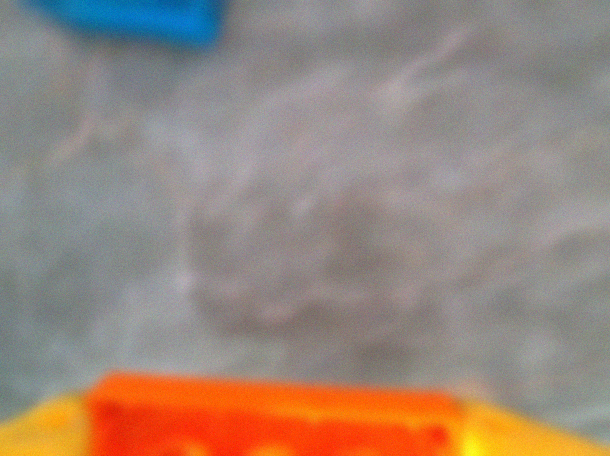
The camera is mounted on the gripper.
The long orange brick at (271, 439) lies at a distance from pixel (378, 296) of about 66 millimeters.
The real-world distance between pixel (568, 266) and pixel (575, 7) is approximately 69 millimeters.
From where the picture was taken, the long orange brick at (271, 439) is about 81 millimeters away.
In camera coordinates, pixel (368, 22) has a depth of 141 millimeters.
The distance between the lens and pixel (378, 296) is 140 millimeters.
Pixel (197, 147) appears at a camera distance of 143 millimeters.
